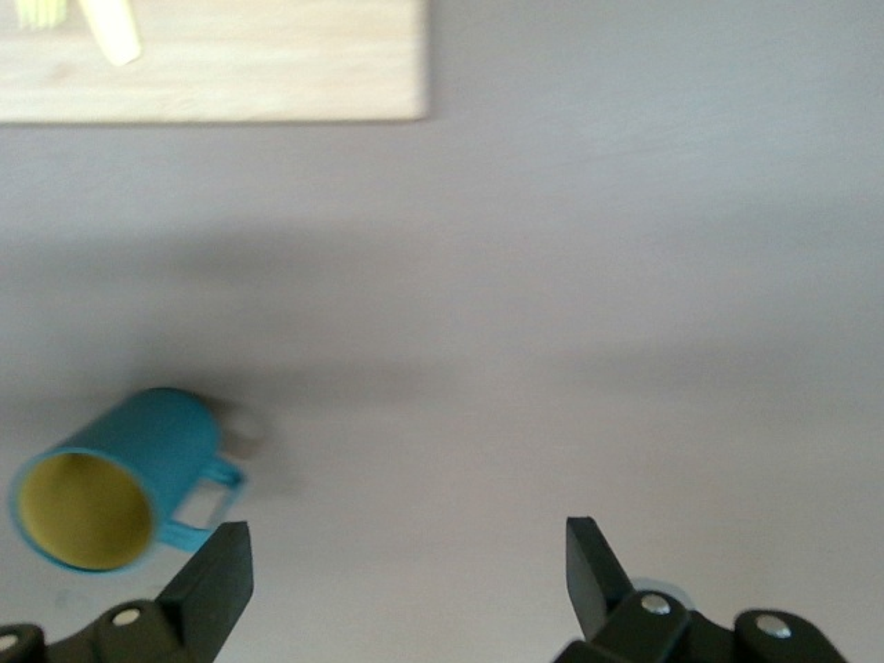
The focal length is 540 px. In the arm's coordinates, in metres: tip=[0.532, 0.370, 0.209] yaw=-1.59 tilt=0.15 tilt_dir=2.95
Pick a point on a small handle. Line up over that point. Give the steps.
Small handle: at (180, 535)
Where the gripper would land: (434, 340)
Error right in the picture ≈ -0.156 m
Error up in the picture ≈ -0.103 m
Picture right, in the arm's axes = (cos(yaw), sin(yaw)) = (cos(-1.59), sin(-1.59)) = (-0.019, -1.000)
Picture up, in the arm's axes = (-sin(yaw), cos(yaw)) = (1.000, -0.019)
Move = error right × picture right + error up × picture up = -0.156 × (-0.019, -1.000) + (-0.103) × (1.000, -0.019) = (-0.100, 0.158) m
Target = tip + move = (0.532, 0.370) + (-0.100, 0.158) = (0.432, 0.528) m
Length of the move = √((-0.100)² + 0.158²) = 0.187 m
Lined up already (within 0.02 m)? 0.187 ≥ 0.02, so no
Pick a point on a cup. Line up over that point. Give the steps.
Cup: at (97, 497)
Where the gripper would land: (434, 340)
Error right in the picture ≈ -0.213 m
Error up in the picture ≈ -0.085 m
Picture right, in the arm's axes = (cos(yaw), sin(yaw)) = (cos(-1.59), sin(-1.59)) = (-0.019, -1.000)
Picture up, in the arm's axes = (-sin(yaw), cos(yaw)) = (1.000, -0.019)
Move = error right × picture right + error up × picture up = -0.213 × (-0.019, -1.000) + (-0.085) × (1.000, -0.019) = (-0.081, 0.215) m
Target = tip + move = (0.532, 0.370) + (-0.081, 0.215) = (0.451, 0.585) m
Length of the move = √((-0.081)² + 0.215²) = 0.230 m
Lined up already (within 0.02 m)? 0.230 ≥ 0.02, so no
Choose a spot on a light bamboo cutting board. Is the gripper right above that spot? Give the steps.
Light bamboo cutting board: at (223, 61)
Where the gripper would land: (434, 340)
Error right in the picture ≈ -0.121 m
Error up in the picture ≈ 0.175 m
Picture right, in the arm's axes = (cos(yaw), sin(yaw)) = (cos(-1.59), sin(-1.59)) = (-0.019, -1.000)
Picture up, in the arm's axes = (-sin(yaw), cos(yaw)) = (1.000, -0.019)
Move = error right × picture right + error up × picture up = -0.121 × (-0.019, -1.000) + 0.175 × (1.000, -0.019) = (0.177, 0.118) m
Target = tip + move = (0.532, 0.370) + (0.177, 0.118) = (0.709, 0.488) m
Length of the move = √(0.177² + 0.118²) = 0.213 m
Lined up (within 0.02 m)? 0.213 ≥ 0.02, so no
